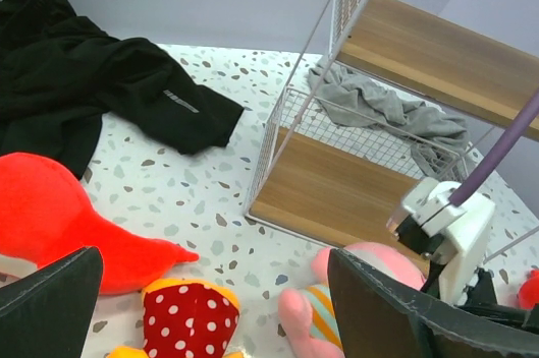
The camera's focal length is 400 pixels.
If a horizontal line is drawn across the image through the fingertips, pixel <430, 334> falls below it.
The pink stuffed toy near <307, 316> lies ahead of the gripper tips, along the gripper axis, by 3.3 inches.
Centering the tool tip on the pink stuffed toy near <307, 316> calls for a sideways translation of 3.0 inches to the right.
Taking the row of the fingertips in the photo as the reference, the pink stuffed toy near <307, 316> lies below it.
